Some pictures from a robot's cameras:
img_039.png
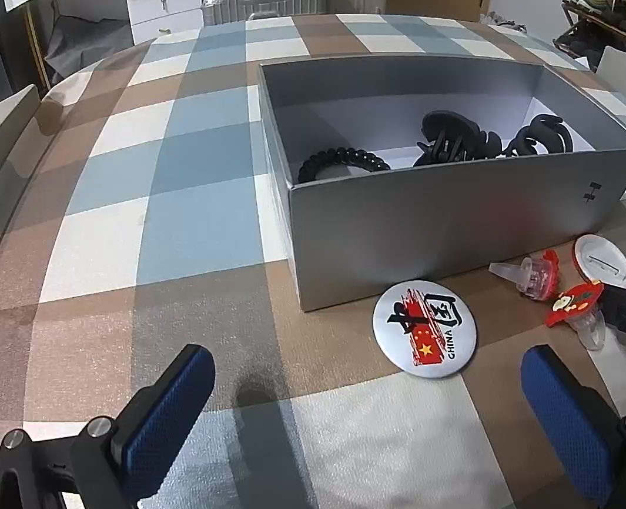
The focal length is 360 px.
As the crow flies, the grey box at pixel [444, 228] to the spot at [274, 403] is 9 cm.
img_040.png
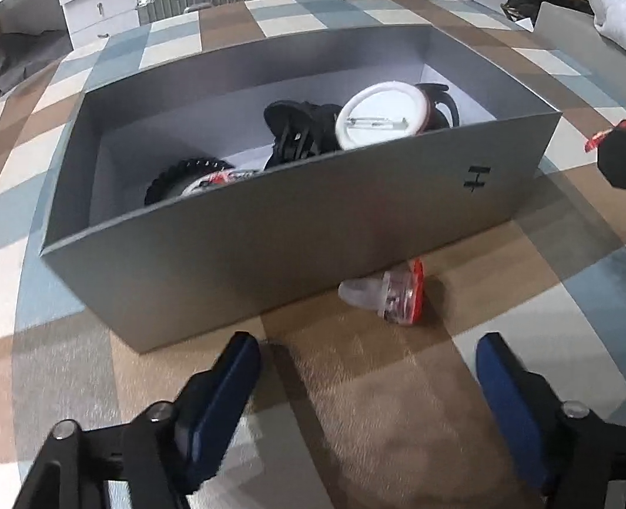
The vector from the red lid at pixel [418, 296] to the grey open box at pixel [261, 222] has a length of 6 cm.
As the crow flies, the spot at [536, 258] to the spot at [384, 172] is 10 cm.
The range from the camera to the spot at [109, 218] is 13 cm.
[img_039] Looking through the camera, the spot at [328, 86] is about 17 cm away.
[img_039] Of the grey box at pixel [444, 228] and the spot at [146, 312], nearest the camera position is the grey box at pixel [444, 228].
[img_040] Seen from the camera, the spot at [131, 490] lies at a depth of 5 cm.
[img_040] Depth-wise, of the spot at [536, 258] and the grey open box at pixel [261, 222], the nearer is the grey open box at pixel [261, 222].
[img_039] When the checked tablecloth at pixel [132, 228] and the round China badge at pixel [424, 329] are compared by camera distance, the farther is the checked tablecloth.
